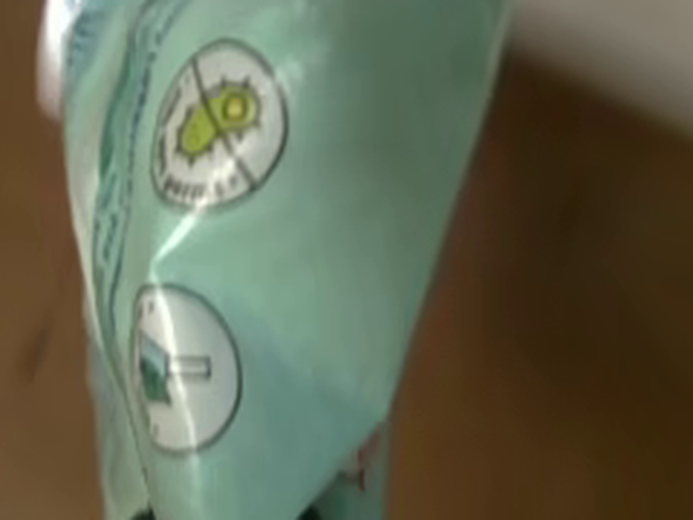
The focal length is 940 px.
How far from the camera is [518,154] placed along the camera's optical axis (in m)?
0.51

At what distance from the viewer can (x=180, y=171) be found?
80mm

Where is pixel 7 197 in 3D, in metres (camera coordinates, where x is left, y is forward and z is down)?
(0.166, 0.440, -0.030)

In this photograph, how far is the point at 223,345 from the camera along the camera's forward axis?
0.08 m

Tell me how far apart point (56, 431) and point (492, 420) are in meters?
0.21

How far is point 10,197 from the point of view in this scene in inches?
17.32

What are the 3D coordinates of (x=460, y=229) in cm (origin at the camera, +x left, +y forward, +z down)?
(-5.6, 49.2, -1.6)

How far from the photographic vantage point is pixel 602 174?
0.52 m

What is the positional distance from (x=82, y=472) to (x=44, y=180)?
0.14 meters

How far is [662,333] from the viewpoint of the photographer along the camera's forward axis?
50.1 cm

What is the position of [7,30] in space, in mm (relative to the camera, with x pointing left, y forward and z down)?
(176, 465, -120)

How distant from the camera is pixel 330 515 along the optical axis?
3.53 inches

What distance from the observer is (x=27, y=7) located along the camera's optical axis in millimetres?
472

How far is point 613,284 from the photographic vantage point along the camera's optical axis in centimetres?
50.2
